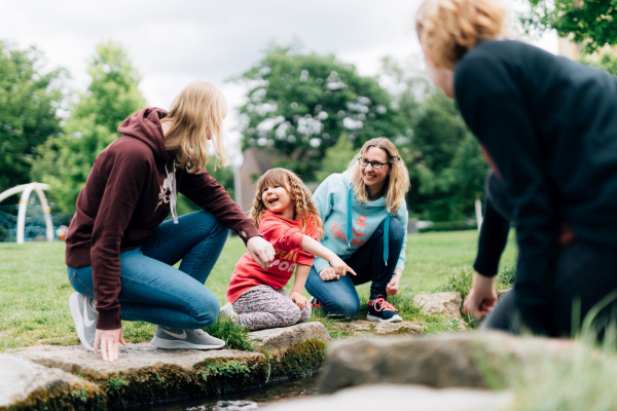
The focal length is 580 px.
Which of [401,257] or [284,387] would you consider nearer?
[284,387]

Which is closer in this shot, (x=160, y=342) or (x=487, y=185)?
(x=487, y=185)

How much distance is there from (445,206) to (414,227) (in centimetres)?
271

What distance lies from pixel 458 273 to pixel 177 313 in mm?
3536

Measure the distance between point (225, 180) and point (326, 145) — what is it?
12275mm

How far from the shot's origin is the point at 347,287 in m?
4.79

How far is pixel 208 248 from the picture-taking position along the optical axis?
3648 mm

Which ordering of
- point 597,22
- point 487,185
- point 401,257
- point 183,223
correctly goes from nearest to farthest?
point 487,185 → point 183,223 → point 401,257 → point 597,22

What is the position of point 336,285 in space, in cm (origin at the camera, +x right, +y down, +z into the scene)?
(23, 65, 476)

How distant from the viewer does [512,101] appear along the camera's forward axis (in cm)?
165

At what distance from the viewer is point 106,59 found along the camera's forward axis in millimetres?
25109

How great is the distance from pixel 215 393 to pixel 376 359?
78.9 inches

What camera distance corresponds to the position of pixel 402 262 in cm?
493

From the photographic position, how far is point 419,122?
42000 millimetres

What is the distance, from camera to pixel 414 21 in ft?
6.27

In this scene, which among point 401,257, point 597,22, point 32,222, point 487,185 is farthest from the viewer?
point 32,222

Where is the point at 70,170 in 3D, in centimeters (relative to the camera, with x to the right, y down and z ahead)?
(-1004, -150, 2462)

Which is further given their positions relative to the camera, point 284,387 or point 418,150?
point 418,150

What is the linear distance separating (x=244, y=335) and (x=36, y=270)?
5272mm

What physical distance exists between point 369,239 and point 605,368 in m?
3.68

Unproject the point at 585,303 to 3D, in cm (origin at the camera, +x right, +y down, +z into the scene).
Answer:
(81, 29, 170)

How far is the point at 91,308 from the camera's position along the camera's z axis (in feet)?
10.9

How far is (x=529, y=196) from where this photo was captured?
164 cm
